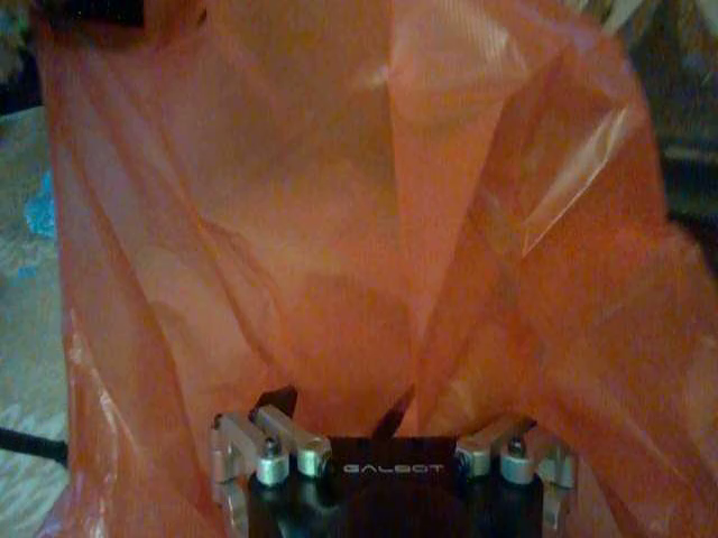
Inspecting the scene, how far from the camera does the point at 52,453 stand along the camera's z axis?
0.52 metres

